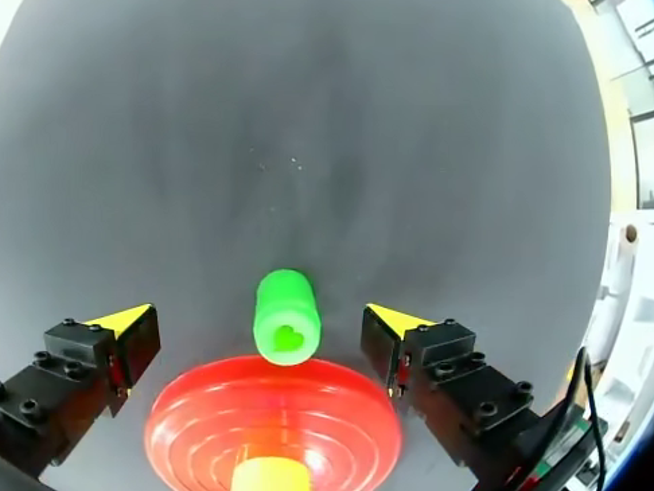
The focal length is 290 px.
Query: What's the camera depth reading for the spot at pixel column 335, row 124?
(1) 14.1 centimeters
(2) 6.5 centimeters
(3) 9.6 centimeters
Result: 1
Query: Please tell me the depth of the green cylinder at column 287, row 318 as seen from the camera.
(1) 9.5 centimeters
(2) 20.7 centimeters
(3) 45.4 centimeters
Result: 1
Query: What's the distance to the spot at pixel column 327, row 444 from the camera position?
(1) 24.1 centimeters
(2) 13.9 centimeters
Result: 2
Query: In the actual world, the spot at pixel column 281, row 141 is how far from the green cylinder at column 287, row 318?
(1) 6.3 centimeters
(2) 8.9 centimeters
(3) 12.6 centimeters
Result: 2
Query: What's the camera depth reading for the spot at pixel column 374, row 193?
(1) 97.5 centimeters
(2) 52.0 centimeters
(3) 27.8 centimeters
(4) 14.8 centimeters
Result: 4
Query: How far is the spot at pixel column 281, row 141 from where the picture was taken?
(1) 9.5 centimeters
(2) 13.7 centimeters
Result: 2
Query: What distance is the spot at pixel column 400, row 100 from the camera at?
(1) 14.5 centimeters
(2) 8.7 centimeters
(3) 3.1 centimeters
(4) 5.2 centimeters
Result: 1
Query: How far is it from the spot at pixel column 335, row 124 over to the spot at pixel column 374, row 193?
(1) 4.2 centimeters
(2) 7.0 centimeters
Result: 1
